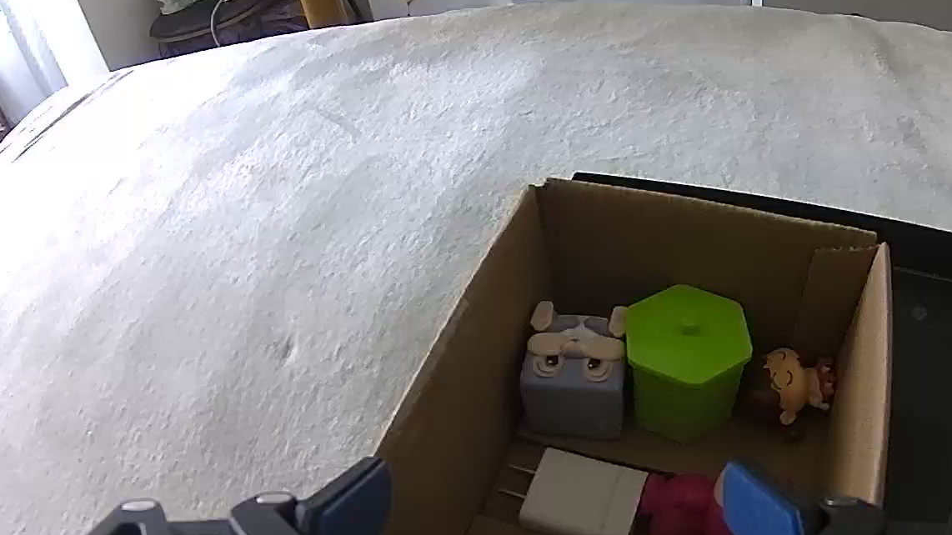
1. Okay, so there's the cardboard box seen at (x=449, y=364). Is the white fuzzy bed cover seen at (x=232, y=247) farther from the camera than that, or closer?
farther
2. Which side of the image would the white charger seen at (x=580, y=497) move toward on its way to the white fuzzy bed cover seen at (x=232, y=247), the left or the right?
left
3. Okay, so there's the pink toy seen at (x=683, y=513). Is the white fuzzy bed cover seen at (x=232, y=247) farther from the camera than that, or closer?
farther
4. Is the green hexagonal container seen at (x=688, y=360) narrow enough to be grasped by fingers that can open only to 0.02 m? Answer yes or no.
No.
